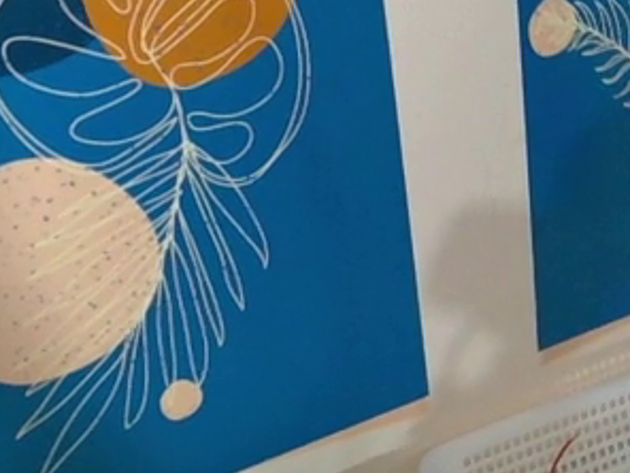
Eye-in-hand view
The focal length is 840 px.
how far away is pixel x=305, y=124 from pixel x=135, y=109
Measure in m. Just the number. 0.136
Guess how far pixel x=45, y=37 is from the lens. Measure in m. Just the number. 0.551
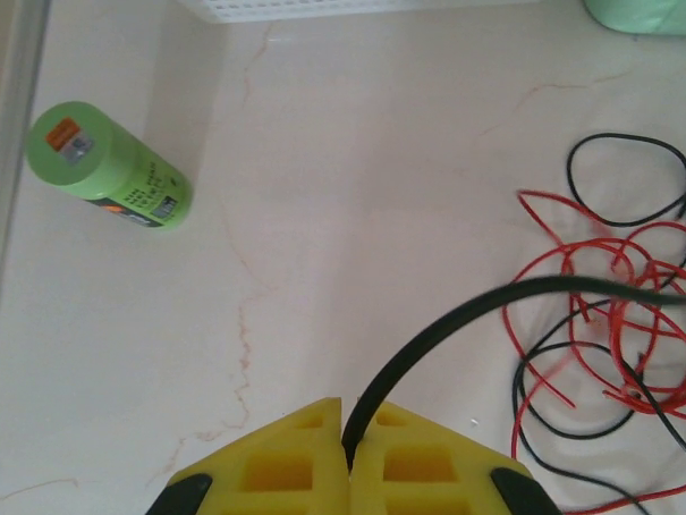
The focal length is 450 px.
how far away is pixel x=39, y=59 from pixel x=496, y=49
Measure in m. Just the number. 0.380
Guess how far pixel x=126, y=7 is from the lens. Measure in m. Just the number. 0.374
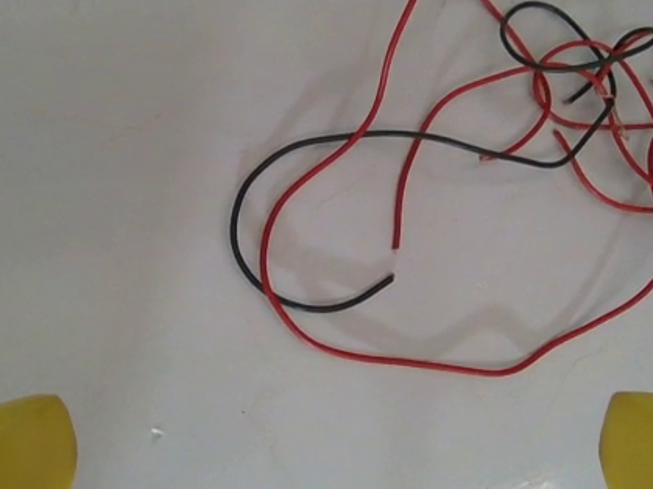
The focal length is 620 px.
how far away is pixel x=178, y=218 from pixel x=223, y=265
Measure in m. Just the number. 0.029
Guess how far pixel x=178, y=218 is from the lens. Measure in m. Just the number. 0.278
